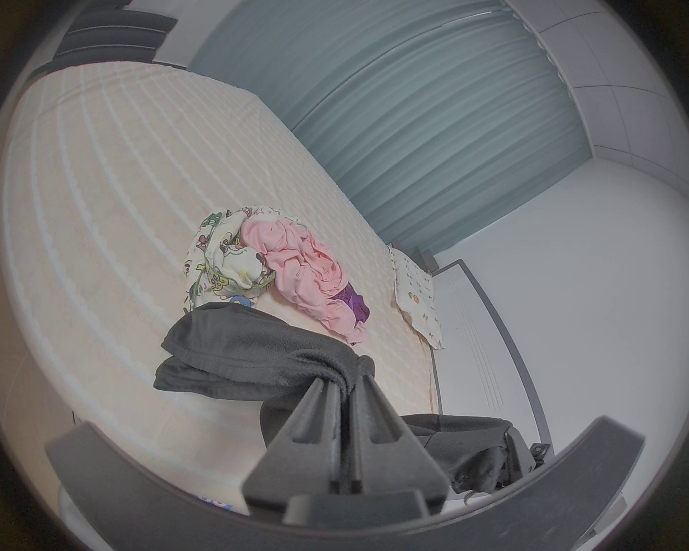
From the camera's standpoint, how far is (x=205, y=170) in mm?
352

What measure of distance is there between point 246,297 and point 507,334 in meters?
1.11

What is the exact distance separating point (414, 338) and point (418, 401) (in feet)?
1.08

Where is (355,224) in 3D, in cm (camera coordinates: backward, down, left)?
(-105.3, -29.7, -6.6)

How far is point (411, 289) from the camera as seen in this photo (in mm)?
979

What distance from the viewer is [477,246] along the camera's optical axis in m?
1.38

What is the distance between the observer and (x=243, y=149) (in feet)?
1.69

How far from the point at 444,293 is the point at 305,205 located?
1.10m

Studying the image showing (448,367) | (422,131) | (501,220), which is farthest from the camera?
(501,220)

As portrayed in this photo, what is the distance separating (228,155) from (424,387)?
3.793 ft

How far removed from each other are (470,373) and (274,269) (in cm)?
97.6

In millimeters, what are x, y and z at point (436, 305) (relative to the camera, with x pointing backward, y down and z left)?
(-1204, 208, -644)

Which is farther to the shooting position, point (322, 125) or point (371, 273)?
point (322, 125)

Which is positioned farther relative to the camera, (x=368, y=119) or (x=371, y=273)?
(x=368, y=119)

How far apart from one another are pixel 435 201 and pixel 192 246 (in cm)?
170.1

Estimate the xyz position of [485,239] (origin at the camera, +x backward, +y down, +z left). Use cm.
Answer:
(-135.2, -31.0, -122.0)

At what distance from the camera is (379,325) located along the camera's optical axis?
2.191ft

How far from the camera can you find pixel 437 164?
1.28 meters

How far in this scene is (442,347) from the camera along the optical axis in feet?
3.11

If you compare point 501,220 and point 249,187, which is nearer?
point 249,187

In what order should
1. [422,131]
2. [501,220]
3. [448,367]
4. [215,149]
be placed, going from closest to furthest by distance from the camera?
[215,149]
[448,367]
[422,131]
[501,220]

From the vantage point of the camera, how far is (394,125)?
1.18m

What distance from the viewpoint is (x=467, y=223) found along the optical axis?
1506 mm
